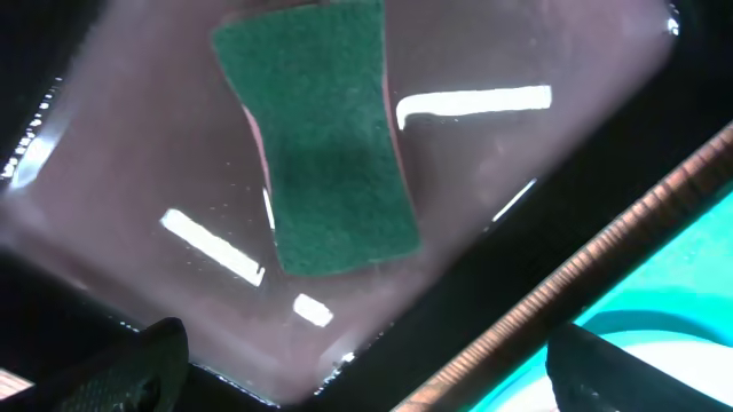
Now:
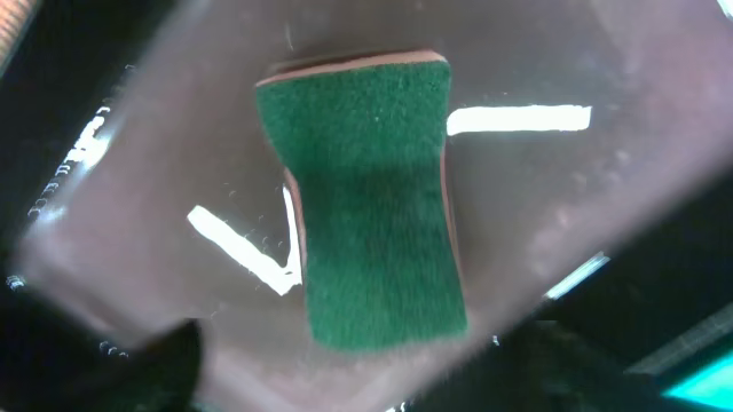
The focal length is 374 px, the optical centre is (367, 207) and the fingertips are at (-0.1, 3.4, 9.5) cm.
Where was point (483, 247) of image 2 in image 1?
[435, 185]
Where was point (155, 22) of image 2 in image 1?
out of view
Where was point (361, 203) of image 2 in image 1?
[315, 133]
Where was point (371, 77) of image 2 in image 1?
[314, 12]
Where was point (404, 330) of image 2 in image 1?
[365, 248]
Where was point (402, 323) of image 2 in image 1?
[362, 241]
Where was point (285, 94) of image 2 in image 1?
[239, 33]
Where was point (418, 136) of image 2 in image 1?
[360, 67]
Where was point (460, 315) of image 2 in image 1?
[413, 233]
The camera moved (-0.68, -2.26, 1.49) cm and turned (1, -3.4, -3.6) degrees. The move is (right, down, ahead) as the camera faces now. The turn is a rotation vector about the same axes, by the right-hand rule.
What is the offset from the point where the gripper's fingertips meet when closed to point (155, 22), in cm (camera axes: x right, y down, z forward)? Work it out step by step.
In image 1: out of view, so can't triangulate
Depth by eye: about 12.1 cm
Right of the camera: about -7.0 cm
Down from the camera: about -6.1 cm
From the fingertips = (right, down, depth) - fingertips = (-7.0, -6.1, 12.1) - (-0.1, 3.4, 9.5) = (-6.9, -9.5, 2.6) cm
Between the fingers? no
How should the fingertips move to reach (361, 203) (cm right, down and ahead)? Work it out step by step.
In image 1: (315, 133)
Lens distortion: small
With the camera's turn undone = (315, 133) rotated by (-1, 3.4, 3.6) degrees = (342, 138)
Shift in y = 138 - 203 = -65 px
Pixels from centre = 138 - 207 = -69 px
Depth = (focal length * move down - pixels from centre * move ahead) / shift = (374 * (-2.26) - (-69) * 1.49) / (-65) = (-845.24 - (-102.81)) / (-65) = -742.43 / (-65) = 11.4 cm
Right of the camera = (x - centre x) * depth / focal length = (361 - 367) * 11.4 / 374 = -0.2 cm
Down from the camera = (y - centre y) * depth / focal length = (203 - 207) * 11.4 / 374 = -0.1 cm
From the fingertips = (right, down, depth) - fingertips = (-0.2, -0.1, 11.4) - (-0.1, 3.4, 9.5) = (-0.1, -3.5, 1.9) cm
Between the fingers? no
